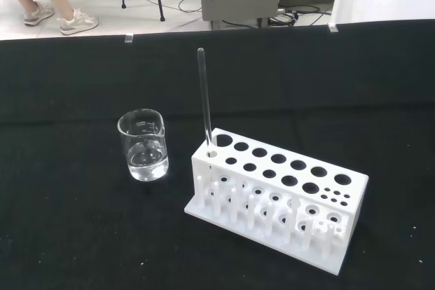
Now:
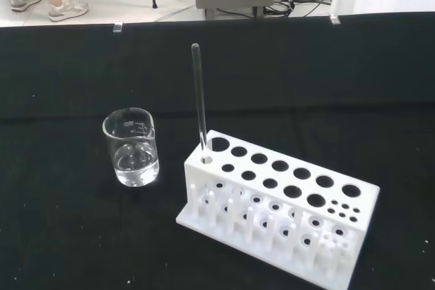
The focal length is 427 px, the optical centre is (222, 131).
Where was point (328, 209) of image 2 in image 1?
[321, 195]
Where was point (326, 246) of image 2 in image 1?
[321, 231]
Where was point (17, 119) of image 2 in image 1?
[38, 122]
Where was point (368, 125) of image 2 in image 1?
[362, 124]
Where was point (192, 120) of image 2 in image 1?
[199, 121]
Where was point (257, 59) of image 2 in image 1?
[259, 66]
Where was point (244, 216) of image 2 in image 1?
[246, 206]
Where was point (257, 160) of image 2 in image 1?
[257, 154]
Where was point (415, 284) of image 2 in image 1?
[403, 265]
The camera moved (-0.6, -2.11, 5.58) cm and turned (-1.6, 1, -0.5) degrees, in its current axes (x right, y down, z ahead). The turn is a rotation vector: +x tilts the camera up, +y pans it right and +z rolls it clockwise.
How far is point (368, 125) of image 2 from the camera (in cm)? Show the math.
Match in image 1: (362, 124)
Lens distortion: small
Corrected for the turn = (362, 124) rotated by (1.6, -1, 0.5) degrees = (354, 113)
Shift in x = 354 - 368 = -14 px
Pixels from centre = 354 - 222 = 132 px
Depth = (focal length · move right - pixels from centre · move ahead) / shift = (427 · (-0.6) - 132 · 5.58) / (-14) = (-256.2 - 736.56) / (-14) = -992.76 / (-14) = 70.9 cm
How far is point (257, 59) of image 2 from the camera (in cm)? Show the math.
Match in image 1: (259, 66)
Lens distortion: small
Corrected for the turn = (259, 66) rotated by (1.6, -1, 0.5) degrees = (252, 54)
Shift in x = 252 - 257 = -5 px, too small to triangulate
Depth ≈ 87.8 cm
